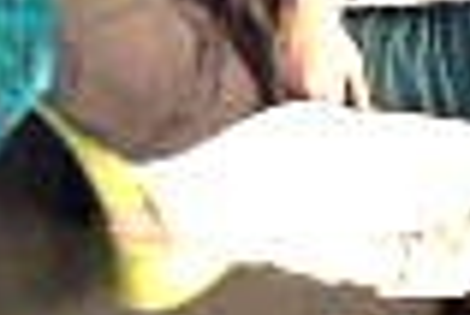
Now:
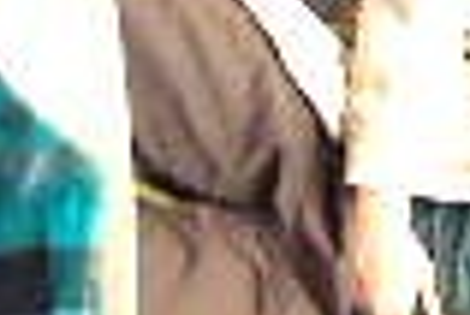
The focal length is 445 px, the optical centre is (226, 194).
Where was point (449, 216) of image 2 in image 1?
[378, 20]
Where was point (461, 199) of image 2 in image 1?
[388, 2]
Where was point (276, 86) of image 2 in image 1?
out of view
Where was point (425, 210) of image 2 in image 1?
[356, 15]
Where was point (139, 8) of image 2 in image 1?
out of view
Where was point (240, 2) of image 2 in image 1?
out of view
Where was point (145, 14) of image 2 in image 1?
out of view
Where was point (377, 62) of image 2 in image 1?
out of view
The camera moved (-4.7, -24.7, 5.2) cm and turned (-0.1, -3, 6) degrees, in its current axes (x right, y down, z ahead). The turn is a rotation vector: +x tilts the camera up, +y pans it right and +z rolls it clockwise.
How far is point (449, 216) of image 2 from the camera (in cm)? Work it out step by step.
Match in image 1: (378, 20)
Lens distortion: too large to triangulate
Estimated depth ≈ 43.4 cm
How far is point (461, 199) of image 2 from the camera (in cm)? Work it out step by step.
Match in image 1: (388, 2)
Lens distortion: too large to triangulate
Estimated depth ≈ 42.3 cm
